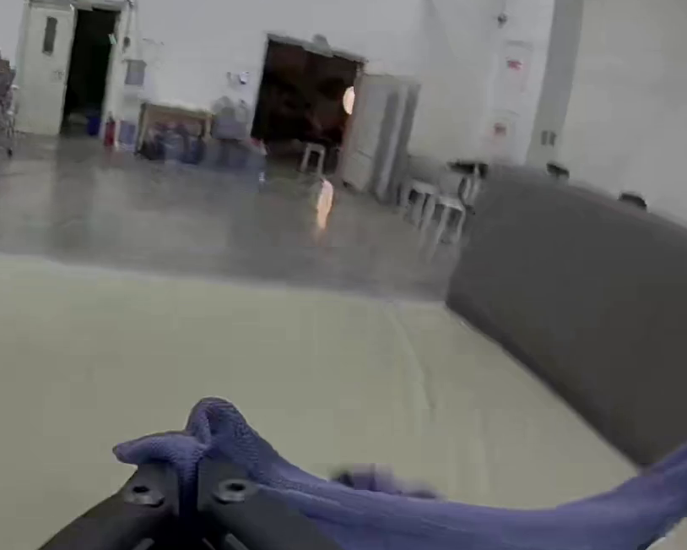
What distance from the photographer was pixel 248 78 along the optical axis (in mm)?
6567

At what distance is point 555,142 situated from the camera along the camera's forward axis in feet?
25.350

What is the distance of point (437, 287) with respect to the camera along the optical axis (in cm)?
377.5

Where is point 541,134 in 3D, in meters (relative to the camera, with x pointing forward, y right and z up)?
(7.521, 3.387, 2.172)

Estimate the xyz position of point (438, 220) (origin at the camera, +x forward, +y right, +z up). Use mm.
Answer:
(6643, 1330, 727)

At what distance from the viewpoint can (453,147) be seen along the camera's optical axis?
8410 mm

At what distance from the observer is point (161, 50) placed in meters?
5.892

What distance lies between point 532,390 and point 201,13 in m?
6.615

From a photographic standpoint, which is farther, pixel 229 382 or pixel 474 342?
pixel 474 342

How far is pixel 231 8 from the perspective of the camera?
6.086 metres

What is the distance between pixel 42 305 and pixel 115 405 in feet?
1.220

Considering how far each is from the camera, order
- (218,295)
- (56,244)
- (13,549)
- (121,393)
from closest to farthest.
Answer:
(13,549)
(121,393)
(218,295)
(56,244)

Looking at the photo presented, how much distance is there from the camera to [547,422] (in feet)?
3.484

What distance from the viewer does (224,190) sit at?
17.029 ft

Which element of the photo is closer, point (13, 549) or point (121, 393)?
point (13, 549)

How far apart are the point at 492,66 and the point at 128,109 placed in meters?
6.347

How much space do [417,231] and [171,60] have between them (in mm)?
4073

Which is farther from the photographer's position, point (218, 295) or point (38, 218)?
point (38, 218)

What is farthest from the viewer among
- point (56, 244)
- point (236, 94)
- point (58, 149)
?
point (236, 94)

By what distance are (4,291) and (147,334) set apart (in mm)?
352

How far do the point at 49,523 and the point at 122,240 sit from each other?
8.783 ft

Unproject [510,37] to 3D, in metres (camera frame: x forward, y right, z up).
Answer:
(7.735, 3.208, 3.986)

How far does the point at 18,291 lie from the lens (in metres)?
0.892
